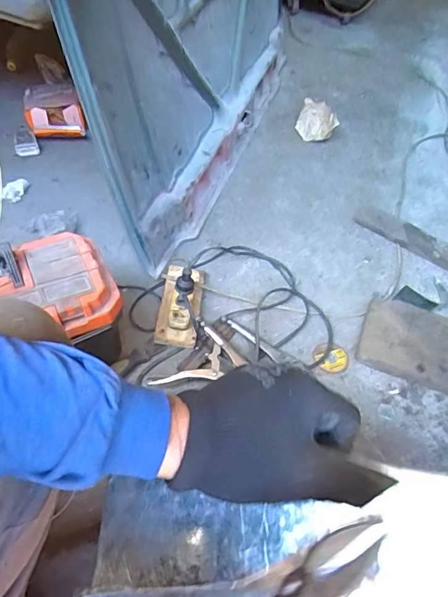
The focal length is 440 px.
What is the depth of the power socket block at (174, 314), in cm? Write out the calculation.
Endpoints: (181, 265), (167, 345)
True span ≈ 16.7 cm
Apparent span = √((181 - 167)² + (345 - 265)²) = 81 px
Depth = focal length · true span / apparent span = 440 · 16.7 / 81 = 90.7 cm
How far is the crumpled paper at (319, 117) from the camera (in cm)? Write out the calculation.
Endpoints: (295, 123), (339, 123)
True span ≈ 13.8 cm
Apparent span = 339 - 295 = 44 px
Depth = focal length · true span / apparent span = 440 · 13.8 / 44 = 138.0 cm
